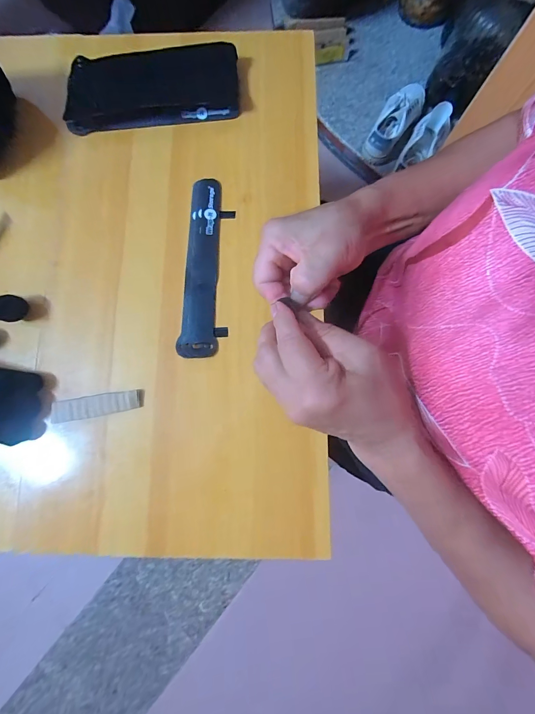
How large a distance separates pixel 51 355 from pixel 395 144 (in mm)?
847

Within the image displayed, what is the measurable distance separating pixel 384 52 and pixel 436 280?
0.986 metres

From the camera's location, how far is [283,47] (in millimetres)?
346

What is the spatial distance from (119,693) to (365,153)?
134.5cm

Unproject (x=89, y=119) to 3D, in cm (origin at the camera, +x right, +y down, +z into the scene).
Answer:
(-20.6, -27.9, 34.0)

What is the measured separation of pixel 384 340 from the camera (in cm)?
32.4

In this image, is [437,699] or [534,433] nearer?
[534,433]

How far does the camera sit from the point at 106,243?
0.353 m

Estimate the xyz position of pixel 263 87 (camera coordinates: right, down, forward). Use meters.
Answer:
(-0.005, -0.330, 0.351)

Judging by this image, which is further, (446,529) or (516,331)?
(446,529)

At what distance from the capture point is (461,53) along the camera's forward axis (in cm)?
62.9

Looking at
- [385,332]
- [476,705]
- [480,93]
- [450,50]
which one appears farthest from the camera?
[476,705]

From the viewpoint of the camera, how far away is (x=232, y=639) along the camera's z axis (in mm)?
1361

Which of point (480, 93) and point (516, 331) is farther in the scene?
point (480, 93)

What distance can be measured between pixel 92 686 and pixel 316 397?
3.243 feet

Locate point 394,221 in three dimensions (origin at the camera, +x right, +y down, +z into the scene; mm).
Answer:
(105, -116, 253)

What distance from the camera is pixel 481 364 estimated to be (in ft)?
0.606

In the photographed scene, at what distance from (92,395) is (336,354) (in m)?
0.255

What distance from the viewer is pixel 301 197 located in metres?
0.367

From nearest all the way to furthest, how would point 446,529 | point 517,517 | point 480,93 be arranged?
point 517,517 < point 446,529 < point 480,93

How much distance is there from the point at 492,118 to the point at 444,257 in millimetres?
475

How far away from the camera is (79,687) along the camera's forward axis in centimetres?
79.9

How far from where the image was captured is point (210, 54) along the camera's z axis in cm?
33.6
